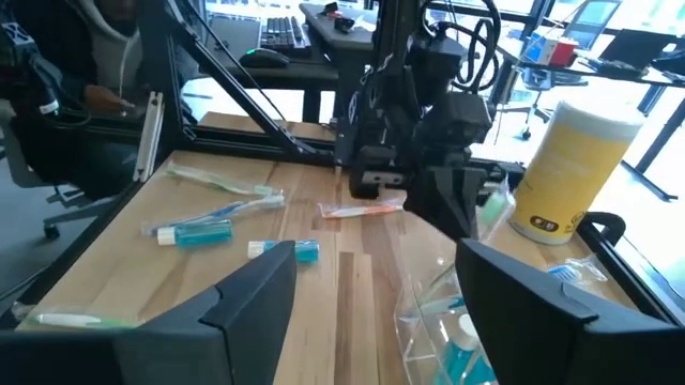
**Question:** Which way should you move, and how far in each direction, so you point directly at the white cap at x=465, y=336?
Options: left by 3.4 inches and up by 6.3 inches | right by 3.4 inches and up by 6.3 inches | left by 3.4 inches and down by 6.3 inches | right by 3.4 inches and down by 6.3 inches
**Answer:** right by 3.4 inches and down by 6.3 inches

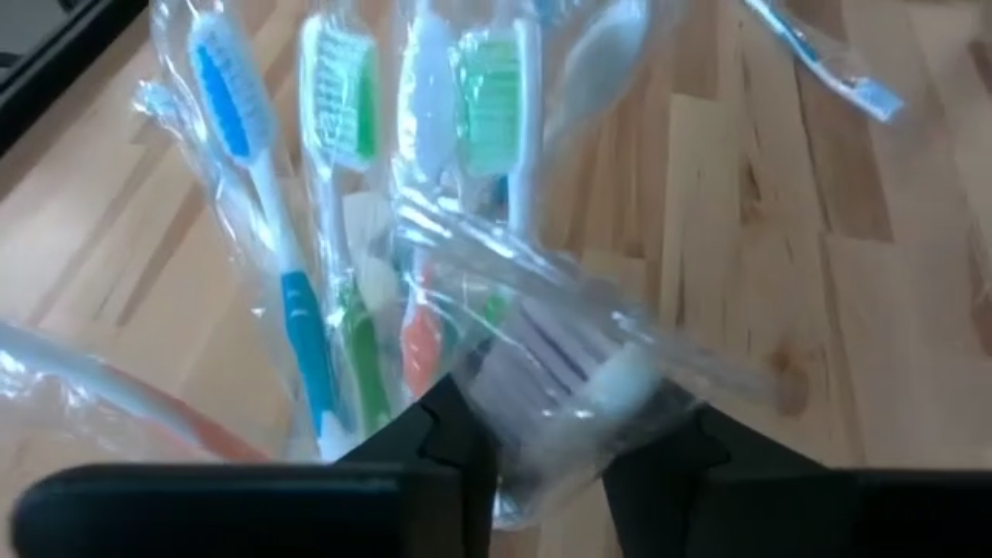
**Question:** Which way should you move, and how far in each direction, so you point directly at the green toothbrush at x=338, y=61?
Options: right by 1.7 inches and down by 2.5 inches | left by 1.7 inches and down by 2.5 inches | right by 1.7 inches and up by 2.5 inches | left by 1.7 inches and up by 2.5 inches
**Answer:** left by 1.7 inches and up by 2.5 inches

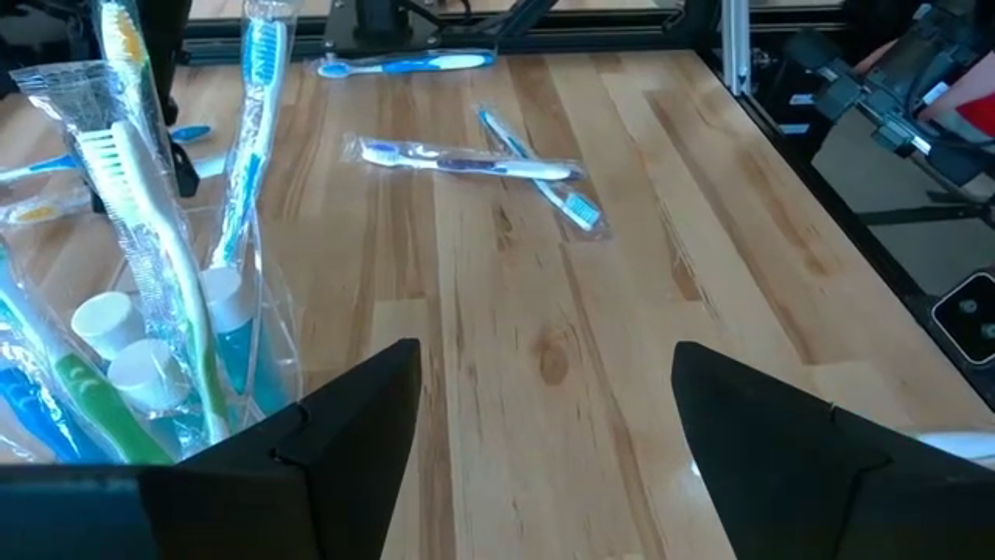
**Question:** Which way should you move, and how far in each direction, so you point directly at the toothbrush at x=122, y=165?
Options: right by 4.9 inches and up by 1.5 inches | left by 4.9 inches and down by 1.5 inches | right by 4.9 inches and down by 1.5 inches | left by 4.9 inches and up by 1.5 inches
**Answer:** left by 4.9 inches and up by 1.5 inches

